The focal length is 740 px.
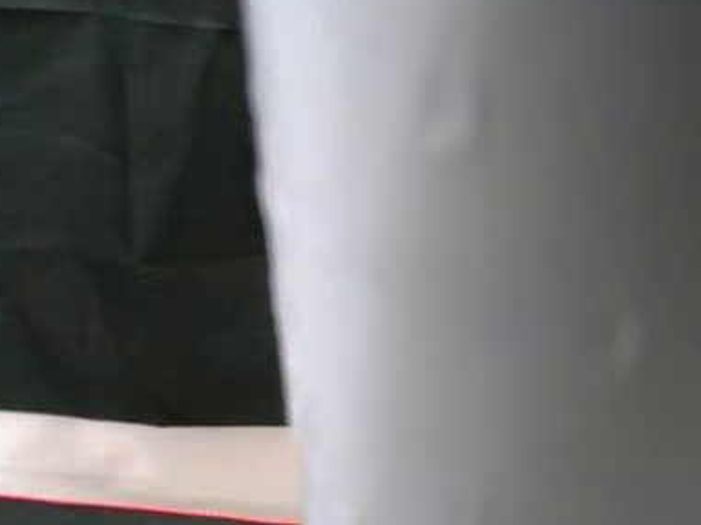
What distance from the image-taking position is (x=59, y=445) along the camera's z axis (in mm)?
762

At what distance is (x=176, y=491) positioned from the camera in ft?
2.668

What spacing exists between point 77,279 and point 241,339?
0.146 metres

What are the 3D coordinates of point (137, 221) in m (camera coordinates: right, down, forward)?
(-0.166, -0.031, 0.586)

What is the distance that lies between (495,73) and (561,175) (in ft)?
0.083

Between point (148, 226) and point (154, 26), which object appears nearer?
point (154, 26)

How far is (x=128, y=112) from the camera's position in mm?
535

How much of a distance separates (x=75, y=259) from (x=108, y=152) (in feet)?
0.345

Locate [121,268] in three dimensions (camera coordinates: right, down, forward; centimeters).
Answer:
(-18.7, 0.6, 61.0)

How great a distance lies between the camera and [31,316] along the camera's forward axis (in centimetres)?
63.8

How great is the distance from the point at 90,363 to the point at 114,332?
0.047 metres

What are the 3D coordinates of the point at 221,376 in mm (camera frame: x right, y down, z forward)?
(-119, 106, 683)

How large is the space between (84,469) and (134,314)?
0.252 m

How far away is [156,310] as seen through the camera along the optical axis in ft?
2.090

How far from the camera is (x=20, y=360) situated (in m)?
0.668

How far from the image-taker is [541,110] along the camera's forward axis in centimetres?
13.7

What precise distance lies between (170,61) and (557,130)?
439 mm

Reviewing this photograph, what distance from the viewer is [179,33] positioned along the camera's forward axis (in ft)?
1.663

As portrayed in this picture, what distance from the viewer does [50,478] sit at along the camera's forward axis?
790 mm
